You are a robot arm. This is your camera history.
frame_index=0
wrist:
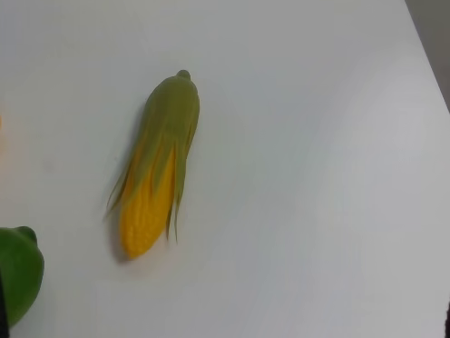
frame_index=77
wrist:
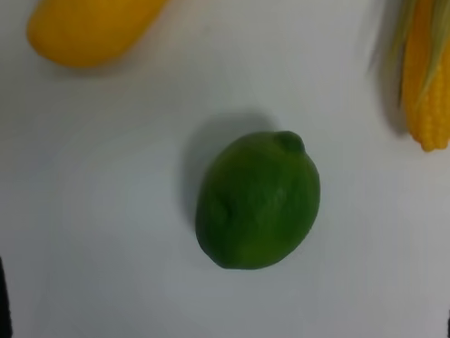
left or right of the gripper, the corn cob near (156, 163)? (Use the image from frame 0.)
Left
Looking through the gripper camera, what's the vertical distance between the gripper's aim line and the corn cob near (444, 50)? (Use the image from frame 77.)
Up by 22 millimeters
